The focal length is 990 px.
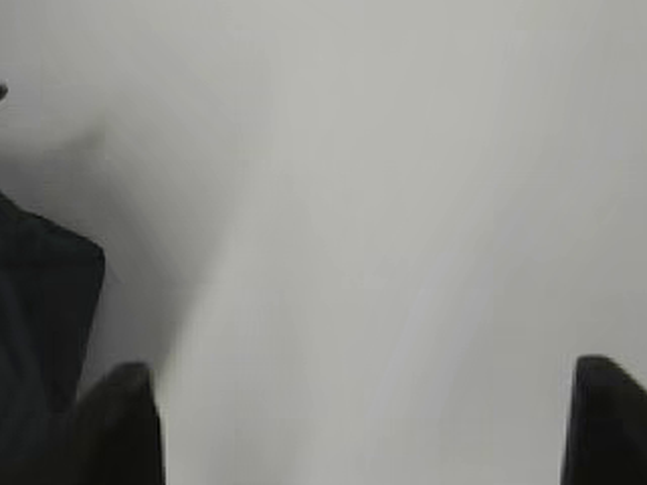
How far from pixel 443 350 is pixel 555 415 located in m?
0.056

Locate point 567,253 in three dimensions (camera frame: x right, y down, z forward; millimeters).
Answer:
(108, 5, 435)

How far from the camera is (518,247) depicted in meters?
0.434

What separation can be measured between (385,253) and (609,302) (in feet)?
0.334

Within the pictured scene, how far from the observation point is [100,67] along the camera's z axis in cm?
43.8

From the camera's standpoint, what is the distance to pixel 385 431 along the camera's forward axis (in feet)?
1.386

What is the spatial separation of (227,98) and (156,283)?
0.285ft

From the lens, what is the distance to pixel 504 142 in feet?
1.443

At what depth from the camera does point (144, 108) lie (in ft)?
1.430

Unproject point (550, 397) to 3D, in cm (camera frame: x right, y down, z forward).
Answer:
(9.9, 6.7, 42.7)

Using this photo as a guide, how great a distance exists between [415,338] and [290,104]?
0.117m

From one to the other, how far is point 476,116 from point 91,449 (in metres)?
0.364

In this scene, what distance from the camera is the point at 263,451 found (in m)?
0.420

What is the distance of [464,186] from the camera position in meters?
0.436

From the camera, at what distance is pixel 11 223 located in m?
0.395

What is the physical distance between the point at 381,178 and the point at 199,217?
8.1cm

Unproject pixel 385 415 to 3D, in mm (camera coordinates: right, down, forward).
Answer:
(26, 74, 423)

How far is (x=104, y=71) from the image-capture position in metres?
0.437
